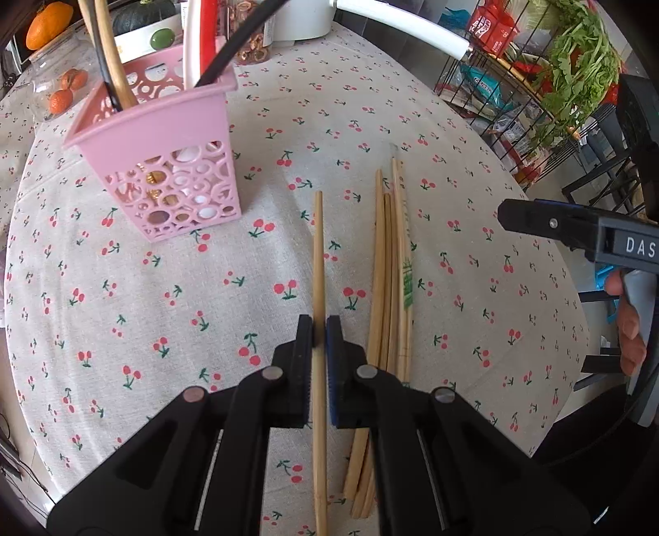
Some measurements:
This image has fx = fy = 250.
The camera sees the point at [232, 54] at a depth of 6.4 centimetres.
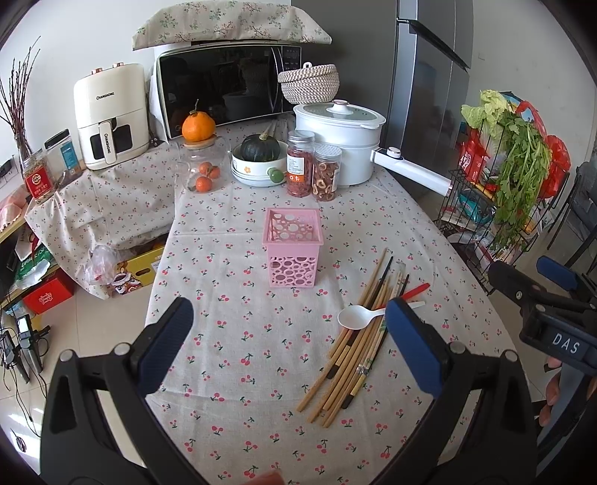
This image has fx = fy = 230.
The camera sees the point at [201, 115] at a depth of 44.8 centimetres.
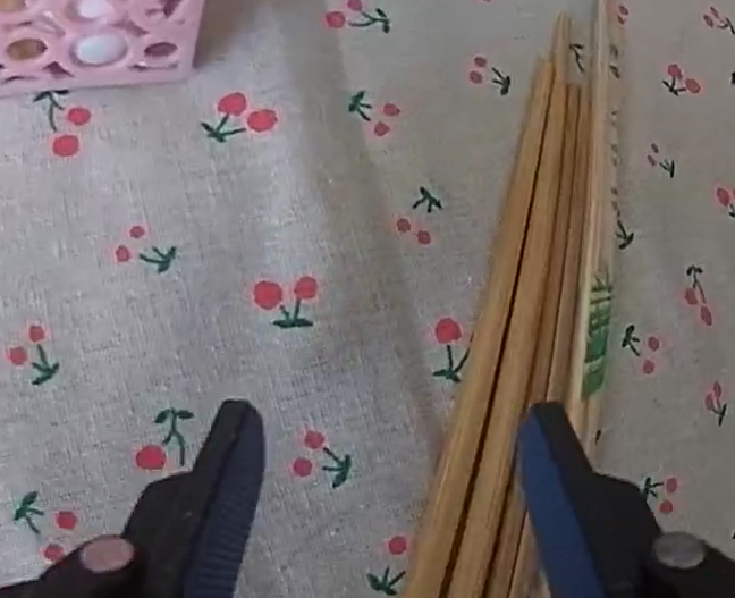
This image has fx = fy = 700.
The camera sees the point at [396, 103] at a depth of 17.2 centimetres.
